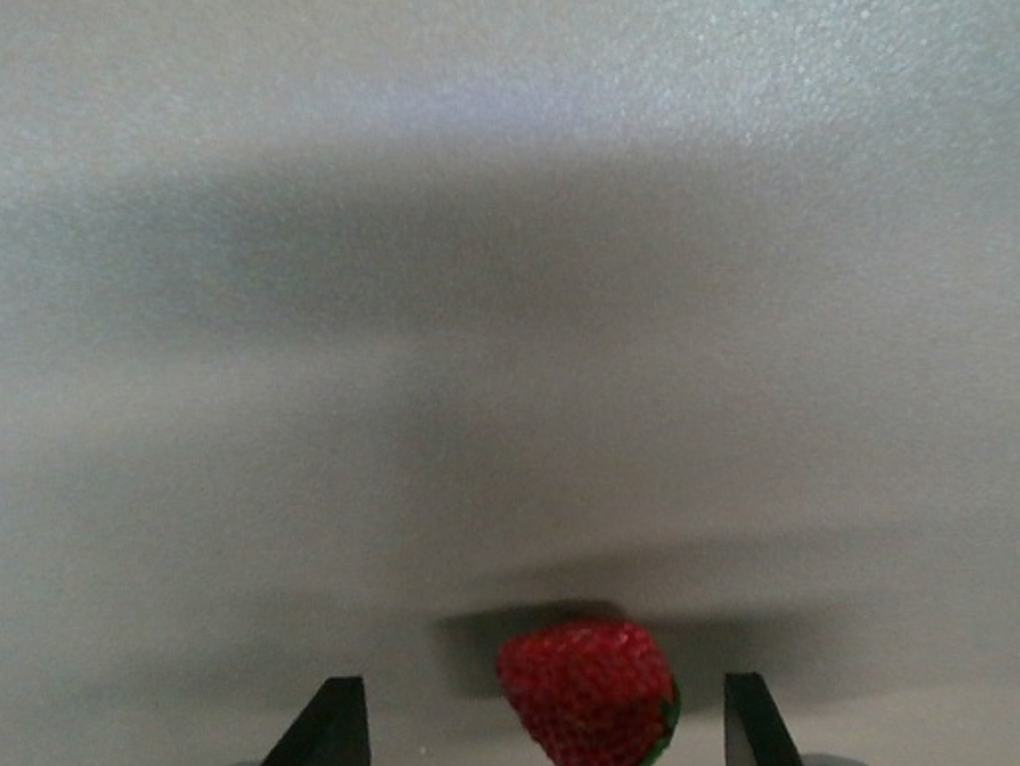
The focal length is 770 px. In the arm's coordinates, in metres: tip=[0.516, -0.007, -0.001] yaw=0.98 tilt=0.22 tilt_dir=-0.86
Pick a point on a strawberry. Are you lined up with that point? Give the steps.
Strawberry: pixel (585, 699)
Where the gripper would land: (548, 721)
Offset right in the image ≈ 0.009 m
Offset up in the image ≈ 0.016 m
Image right, in the arm's axes = (cos(yaw), sin(yaw)) = (cos(0.98), sin(0.98)) = (0.557, 0.830)
Image up, in the arm's axes = (-sin(yaw), cos(yaw)) = (-0.830, 0.557)
Move = offset right * image right + offset up * image up = 0.009 * (0.557, 0.830) + 0.016 * (-0.830, 0.557) = (-0.008, 0.016) m
Target = tip + move = (0.516, -0.007) + (-0.008, 0.016) = (0.508, 0.009) m
Distance to move = sqrt((-0.008)^2 + 0.016^2) = 0.018 m
Lined up (within 0.02 m)? 0.018 < 0.02, so yes
